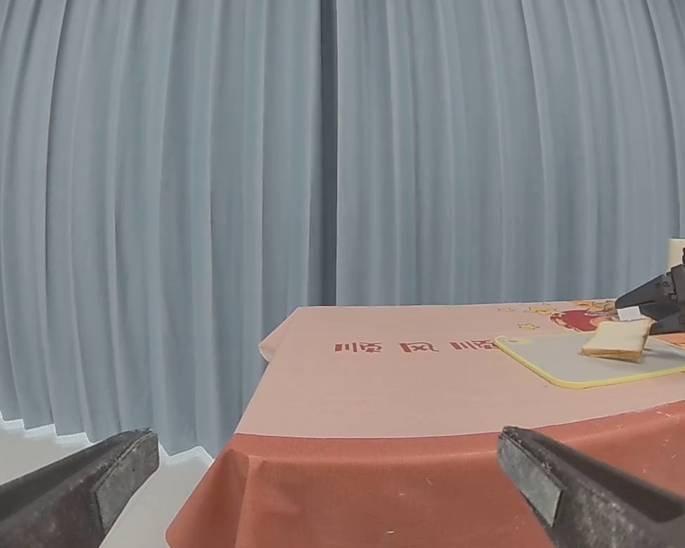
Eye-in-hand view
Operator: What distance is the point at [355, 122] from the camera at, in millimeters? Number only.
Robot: 1227
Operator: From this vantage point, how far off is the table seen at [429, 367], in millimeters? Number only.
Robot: 421
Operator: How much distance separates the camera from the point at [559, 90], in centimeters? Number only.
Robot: 125.9
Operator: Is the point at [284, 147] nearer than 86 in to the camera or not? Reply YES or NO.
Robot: YES.
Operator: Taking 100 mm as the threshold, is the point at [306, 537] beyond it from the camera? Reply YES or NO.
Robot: YES.
